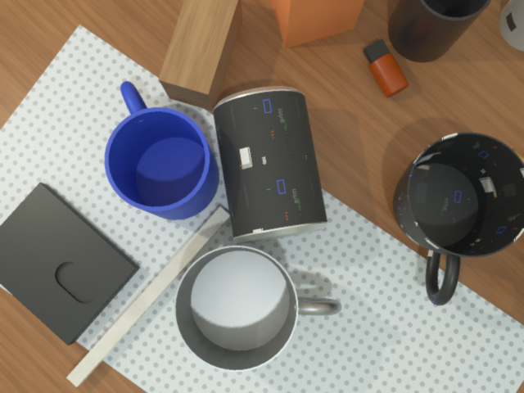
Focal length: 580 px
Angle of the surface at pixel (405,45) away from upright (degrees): 0
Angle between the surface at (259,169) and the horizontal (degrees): 14
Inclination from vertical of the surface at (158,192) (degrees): 90
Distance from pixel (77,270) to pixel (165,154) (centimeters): 12.0
